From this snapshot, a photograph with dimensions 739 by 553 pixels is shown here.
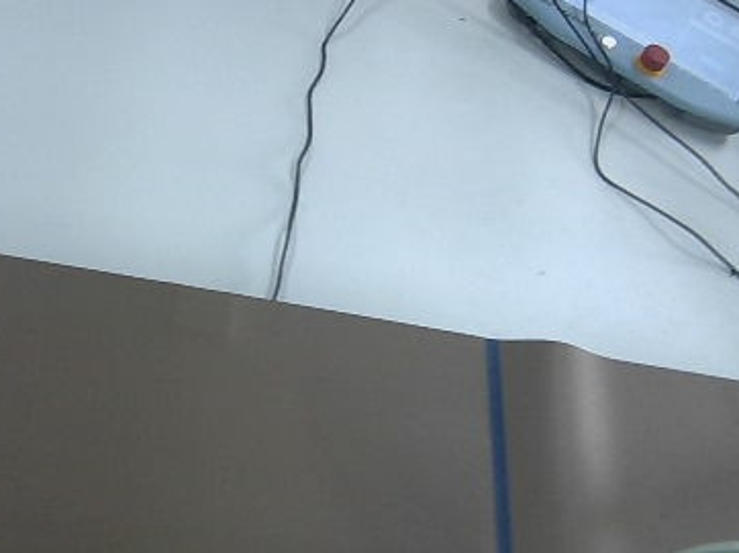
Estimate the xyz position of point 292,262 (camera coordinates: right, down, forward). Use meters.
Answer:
(-0.066, -0.012, 0.807)

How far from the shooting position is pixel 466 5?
106.1cm

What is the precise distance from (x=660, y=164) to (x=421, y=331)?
461mm

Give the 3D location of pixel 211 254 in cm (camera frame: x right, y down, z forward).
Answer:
(-13.2, -1.9, 78.5)

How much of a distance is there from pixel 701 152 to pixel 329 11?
1.407ft

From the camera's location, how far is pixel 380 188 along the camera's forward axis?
88.1cm

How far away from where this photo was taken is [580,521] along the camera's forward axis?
64.5 cm

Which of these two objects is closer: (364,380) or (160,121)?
(364,380)

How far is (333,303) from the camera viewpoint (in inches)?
31.47

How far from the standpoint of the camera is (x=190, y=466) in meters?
0.576

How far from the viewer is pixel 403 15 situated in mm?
1018

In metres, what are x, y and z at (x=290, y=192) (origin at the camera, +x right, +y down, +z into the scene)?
(-0.071, -0.075, 0.845)

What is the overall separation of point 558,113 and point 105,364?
602mm

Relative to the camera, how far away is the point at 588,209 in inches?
37.45

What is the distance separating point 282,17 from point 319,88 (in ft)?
0.318

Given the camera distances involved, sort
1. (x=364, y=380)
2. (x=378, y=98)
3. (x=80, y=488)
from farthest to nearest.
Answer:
(x=378, y=98)
(x=364, y=380)
(x=80, y=488)

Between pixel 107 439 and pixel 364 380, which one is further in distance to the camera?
pixel 364 380

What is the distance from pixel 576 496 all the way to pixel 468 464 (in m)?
0.079

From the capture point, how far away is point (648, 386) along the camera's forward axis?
28.41 inches

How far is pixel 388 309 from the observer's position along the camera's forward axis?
32.08 inches

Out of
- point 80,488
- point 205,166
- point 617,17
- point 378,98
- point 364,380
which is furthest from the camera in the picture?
point 617,17

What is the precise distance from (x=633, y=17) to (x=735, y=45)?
128mm

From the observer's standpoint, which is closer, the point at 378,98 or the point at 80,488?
the point at 80,488
